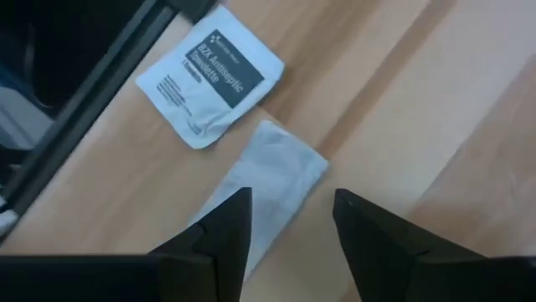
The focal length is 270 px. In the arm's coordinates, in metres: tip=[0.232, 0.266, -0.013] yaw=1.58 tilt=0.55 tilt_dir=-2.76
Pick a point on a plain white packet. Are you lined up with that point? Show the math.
Plain white packet: pixel (268, 189)
Going straight down, the gripper lands at: (296, 199)
Offset right in the picture ~ -0.010 m
Offset up in the picture ~ 0.004 m
Picture right, in the arm's axes = (cos(yaw), sin(yaw)) = (cos(1.58), sin(1.58)) = (-0.009, 1.000)
Picture up, in the arm's axes = (-sin(yaw), cos(yaw)) = (-1.000, -0.009)
Move = offset right * picture right + offset up * picture up = -0.010 * (-0.009, 1.000) + 0.004 * (-1.000, -0.009) = (-0.004, -0.010) m
Target = tip + move = (0.232, 0.266) + (-0.004, -0.010) = (0.228, 0.256) m
Length of the move = sqrt((-0.004)**2 + (-0.010)**2) = 0.011 m
Lined up (within 0.02 m)? 0.011 < 0.02, so yes
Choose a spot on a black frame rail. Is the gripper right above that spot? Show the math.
Black frame rail: pixel (75, 109)
Going straight down, the gripper lands at: (296, 199)
Offset right in the picture ~ -0.106 m
Offset up in the picture ~ 0.043 m
Picture right, in the arm's axes = (cos(yaw), sin(yaw)) = (cos(1.58), sin(1.58)) = (-0.009, 1.000)
Picture up, in the arm's axes = (-sin(yaw), cos(yaw)) = (-1.000, -0.009)
Move = offset right * picture right + offset up * picture up = -0.106 * (-0.009, 1.000) + 0.043 * (-1.000, -0.009) = (-0.042, -0.106) m
Target = tip + move = (0.232, 0.266) + (-0.042, -0.106) = (0.190, 0.160) m
Length of the move = sqrt((-0.042)**2 + (-0.106)**2) = 0.114 m
Lined up (within 0.02 m)? 0.114 >= 0.02, so no
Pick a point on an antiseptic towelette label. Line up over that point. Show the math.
Antiseptic towelette label: pixel (209, 75)
Going straight down, the gripper lands at: (296, 199)
Offset right in the picture ~ -0.036 m
Offset up in the picture ~ 0.052 m
Picture right, in the arm's axes = (cos(yaw), sin(yaw)) = (cos(1.58), sin(1.58)) = (-0.009, 1.000)
Picture up, in the arm's axes = (-sin(yaw), cos(yaw)) = (-1.000, -0.009)
Move = offset right * picture right + offset up * picture up = -0.036 * (-0.009, 1.000) + 0.052 * (-1.000, -0.009) = (-0.052, -0.036) m
Target = tip + move = (0.232, 0.266) + (-0.052, -0.036) = (0.180, 0.230) m
Length of the move = sqrt((-0.052)**2 + (-0.036)**2) = 0.063 m
Lined up before moving (within 0.02 m)? 0.063 >= 0.02, so no
